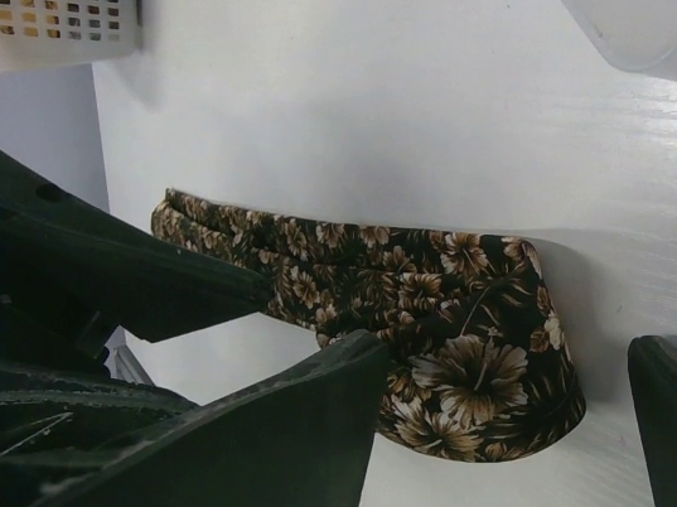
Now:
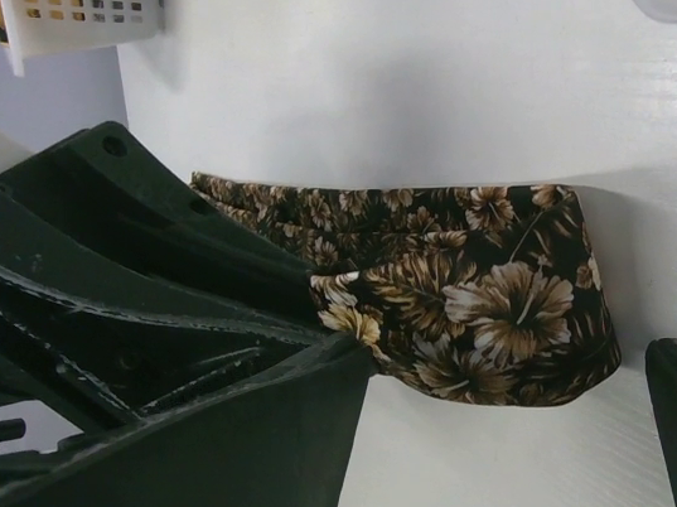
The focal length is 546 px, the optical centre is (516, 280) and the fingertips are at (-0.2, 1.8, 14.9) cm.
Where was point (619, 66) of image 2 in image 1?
[590, 100]
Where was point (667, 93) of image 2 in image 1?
[635, 128]
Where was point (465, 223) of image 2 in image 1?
[440, 266]
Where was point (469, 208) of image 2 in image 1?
[444, 252]
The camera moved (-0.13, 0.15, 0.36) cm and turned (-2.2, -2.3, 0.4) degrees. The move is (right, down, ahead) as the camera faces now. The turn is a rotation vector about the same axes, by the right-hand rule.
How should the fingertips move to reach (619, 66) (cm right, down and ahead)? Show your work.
Same point in image 1: (590, 100)
Lens distortion: small
Without the rotation = (590, 100) rotated by (2.2, 2.3, -0.4) degrees = (612, 75)
Shift in y = 75 - 66 = 9 px, too small to triangulate
Depth by eye ~ 14.7 cm
Right of the camera = (x - centre x) * depth / focal length = (619 - 516) * 14.7 / 546 = 2.8 cm
Down from the camera = (y - centre y) * depth / focal length = (66 - 280) * 14.7 / 546 = -5.8 cm
Offset = (right, down, depth) - fingertips = (2.8, -5.8, 14.7) - (-0.2, 1.8, 14.9) = (3.0, -7.6, -0.2) cm
If I closed now, would that point be between the fingertips? no
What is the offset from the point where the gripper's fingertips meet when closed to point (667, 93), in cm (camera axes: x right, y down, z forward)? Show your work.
Same point in image 1: (635, 128)
Lens distortion: small
Without the rotation = (635, 128) rotated by (2.2, 2.3, -0.4) degrees = (659, 103)
Shift in y = 103 - 93 = 10 px
Pixels from centre = 103 - 280 = -177 px
Depth = (focal length * move down - pixels from centre * move ahead) / shift = (546 * 0.15 - (-177) * 0.36) / 10 = (81.9 - (-63.72)) / 10 = 145.62 / 10 = 14.6 cm
Right of the camera = (x - centre x) * depth / focal length = (667 - 516) * 14.6 / 546 = 4.0 cm
Down from the camera = (y - centre y) * depth / focal length = (93 - 280) * 14.6 / 546 = -5.0 cm
Offset = (right, down, depth) - fingertips = (4.0, -5.0, 14.6) - (-0.2, 1.8, 14.9) = (4.2, -6.8, -0.3) cm
If I closed now, would that point be between the fingertips? no
